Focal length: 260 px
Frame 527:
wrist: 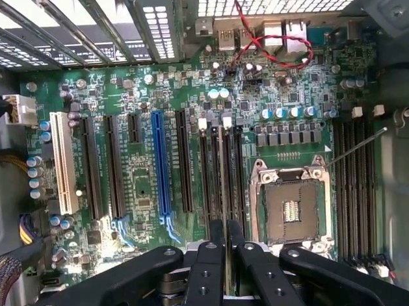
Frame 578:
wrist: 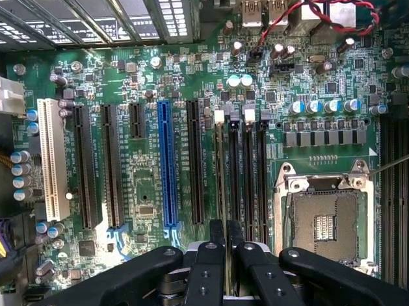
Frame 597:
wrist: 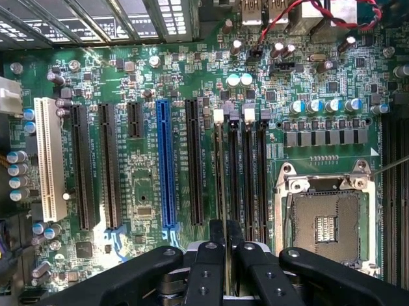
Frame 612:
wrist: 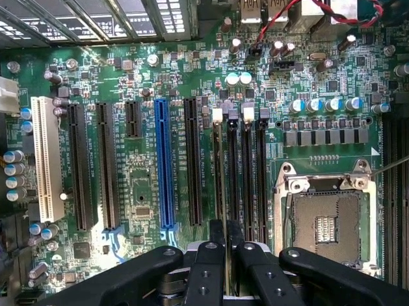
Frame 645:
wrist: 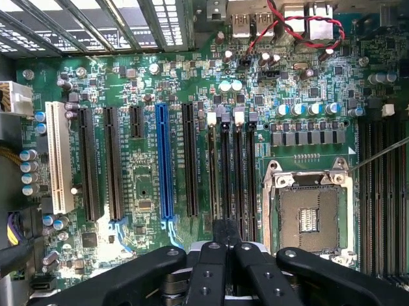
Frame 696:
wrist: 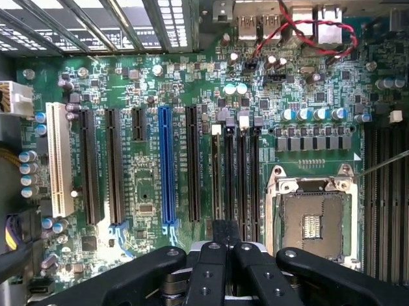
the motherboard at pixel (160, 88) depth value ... 203 mm
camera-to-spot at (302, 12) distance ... 175 mm
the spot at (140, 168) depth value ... 206 mm
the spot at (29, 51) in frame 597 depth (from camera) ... 186 mm
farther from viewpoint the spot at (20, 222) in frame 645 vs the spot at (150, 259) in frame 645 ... The spot at (20, 222) in frame 645
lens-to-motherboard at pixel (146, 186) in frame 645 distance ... 211 mm
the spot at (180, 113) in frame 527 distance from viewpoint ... 223 mm
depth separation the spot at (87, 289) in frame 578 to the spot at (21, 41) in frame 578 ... 96 mm
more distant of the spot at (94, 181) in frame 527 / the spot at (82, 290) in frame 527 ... The spot at (94, 181) in frame 527
